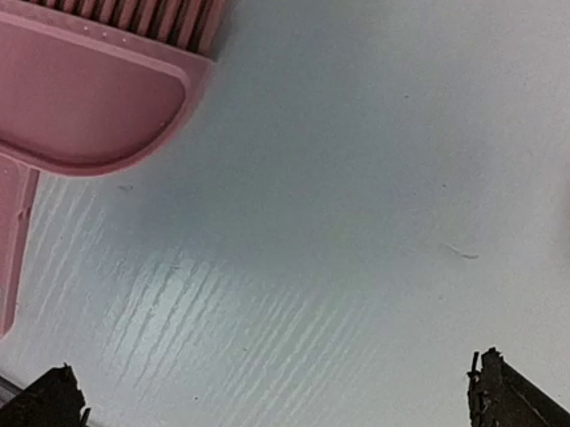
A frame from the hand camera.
1. Compute the x-y correction (end-effector frame, no approach) needed to point the gripper at the brush handle at <4, 186>. Answer in centimetres.
left 9.7, then up 1.8
2. Does the ray from the fingers go within 4 centimeters of the pink brush at <67, 13>? (yes/no)
no
3. Which way must you shift to be aligned with the pink dustpan at <61, 93>: left or right?
left
4. Along the gripper's pointing direction, would the pink brush at <67, 13> lie beyond a 3 centimeters advance? (yes/no)
yes
